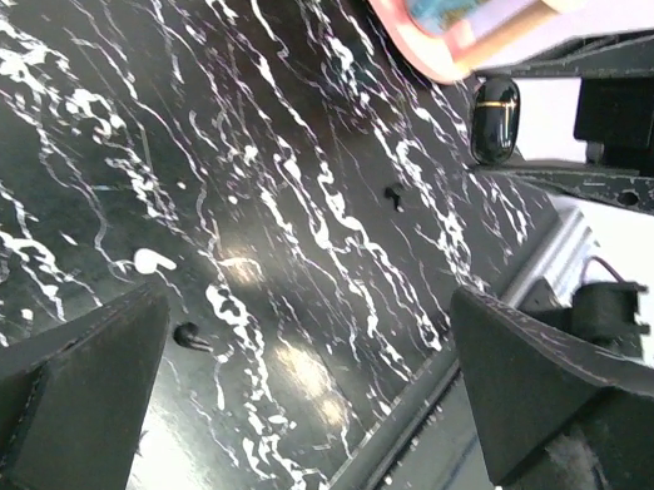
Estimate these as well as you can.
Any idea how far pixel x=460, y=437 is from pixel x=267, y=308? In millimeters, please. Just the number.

267

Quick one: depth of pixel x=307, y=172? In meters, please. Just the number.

0.505

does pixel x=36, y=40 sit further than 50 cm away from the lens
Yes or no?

No.

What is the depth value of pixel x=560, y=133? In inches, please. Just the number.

31.8

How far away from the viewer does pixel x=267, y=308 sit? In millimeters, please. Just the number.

438

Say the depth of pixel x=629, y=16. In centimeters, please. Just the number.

67.0

